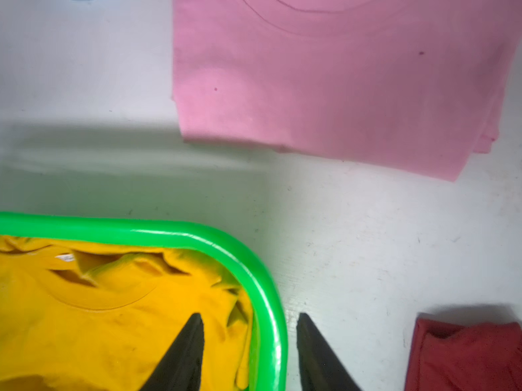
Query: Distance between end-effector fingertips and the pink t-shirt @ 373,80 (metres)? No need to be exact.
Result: 0.20 metres
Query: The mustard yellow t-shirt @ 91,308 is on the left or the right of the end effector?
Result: left
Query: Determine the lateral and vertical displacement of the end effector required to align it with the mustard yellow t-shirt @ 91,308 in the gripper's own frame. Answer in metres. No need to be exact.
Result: 0.16 metres left, then 0.11 metres down
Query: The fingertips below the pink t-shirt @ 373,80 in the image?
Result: yes
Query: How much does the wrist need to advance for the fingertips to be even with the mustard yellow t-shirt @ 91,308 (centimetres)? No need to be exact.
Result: 9 centimetres
